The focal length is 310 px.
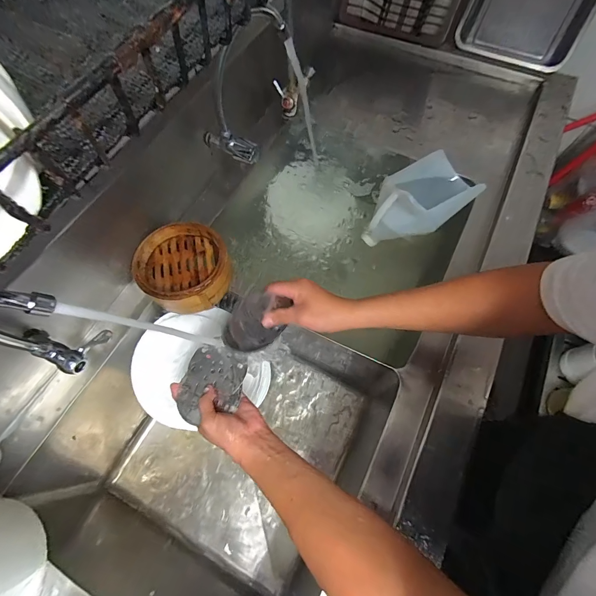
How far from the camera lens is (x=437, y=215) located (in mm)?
644

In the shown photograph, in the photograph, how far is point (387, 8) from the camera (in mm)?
953

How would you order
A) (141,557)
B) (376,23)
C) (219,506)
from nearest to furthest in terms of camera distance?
1. (141,557)
2. (219,506)
3. (376,23)

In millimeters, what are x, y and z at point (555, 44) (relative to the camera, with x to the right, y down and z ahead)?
(762, -751, 929)

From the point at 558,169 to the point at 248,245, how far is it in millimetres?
1282

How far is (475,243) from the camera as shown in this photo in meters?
0.79

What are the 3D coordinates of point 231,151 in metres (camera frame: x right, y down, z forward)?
(-0.137, -0.299, 0.641)

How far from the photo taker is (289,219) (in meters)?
0.68

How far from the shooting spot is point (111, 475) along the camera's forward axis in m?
0.74

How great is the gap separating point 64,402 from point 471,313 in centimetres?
67.0

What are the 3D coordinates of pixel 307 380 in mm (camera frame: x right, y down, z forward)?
(26, 218, 830)

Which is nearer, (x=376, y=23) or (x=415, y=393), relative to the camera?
(x=415, y=393)

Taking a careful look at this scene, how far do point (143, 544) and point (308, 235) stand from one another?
2.269ft

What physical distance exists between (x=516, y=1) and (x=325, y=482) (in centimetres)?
143.0

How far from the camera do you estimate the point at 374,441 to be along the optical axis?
781 mm

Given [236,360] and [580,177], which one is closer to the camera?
[236,360]

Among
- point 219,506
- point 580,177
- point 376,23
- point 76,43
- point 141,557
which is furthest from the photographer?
point 580,177

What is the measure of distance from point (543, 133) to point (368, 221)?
482mm

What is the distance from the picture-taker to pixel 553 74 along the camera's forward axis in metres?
0.84

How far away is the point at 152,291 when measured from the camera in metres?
0.54

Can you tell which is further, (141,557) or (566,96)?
(566,96)

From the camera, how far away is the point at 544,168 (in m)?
0.69

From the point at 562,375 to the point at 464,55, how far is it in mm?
1176
